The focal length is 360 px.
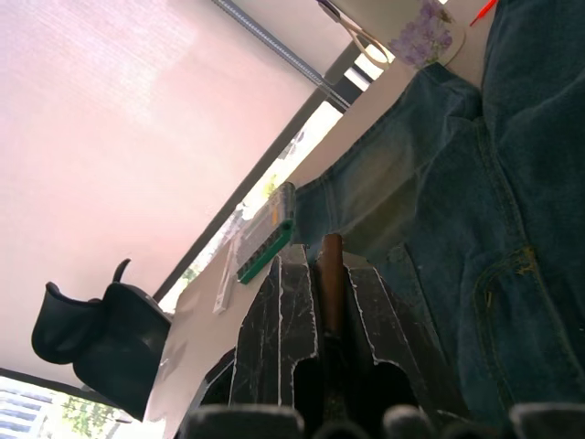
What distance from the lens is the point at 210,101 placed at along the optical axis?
782 mm

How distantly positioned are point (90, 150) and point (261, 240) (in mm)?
546

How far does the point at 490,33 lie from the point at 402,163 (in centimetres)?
14.5

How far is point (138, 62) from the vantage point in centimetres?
75.3

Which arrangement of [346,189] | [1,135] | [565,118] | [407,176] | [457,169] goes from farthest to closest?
1. [1,135]
2. [346,189]
3. [407,176]
4. [457,169]
5. [565,118]

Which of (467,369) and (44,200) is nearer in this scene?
(467,369)

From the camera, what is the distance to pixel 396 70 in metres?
0.483

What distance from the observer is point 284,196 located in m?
0.568

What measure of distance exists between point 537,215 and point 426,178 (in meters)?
0.106

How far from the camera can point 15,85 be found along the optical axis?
761mm

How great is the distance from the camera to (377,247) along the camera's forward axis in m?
0.334

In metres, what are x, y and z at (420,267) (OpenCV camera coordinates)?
(0.099, 0.041, 0.280)

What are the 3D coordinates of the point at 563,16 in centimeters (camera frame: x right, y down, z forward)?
(20.7, -15.3, 27.3)

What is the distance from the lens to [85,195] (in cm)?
88.4

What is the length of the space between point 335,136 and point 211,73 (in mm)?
357

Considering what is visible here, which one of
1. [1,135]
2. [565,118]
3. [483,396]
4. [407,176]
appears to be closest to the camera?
[483,396]

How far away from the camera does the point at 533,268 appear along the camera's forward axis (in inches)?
7.90

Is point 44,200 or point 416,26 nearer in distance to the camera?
point 416,26

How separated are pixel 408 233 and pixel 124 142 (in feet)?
2.408

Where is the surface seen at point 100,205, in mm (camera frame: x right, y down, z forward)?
(-488, -26, 898)

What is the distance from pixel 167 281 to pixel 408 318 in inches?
40.15

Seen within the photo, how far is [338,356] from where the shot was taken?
2.70 inches

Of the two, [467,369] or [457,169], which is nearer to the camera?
[467,369]
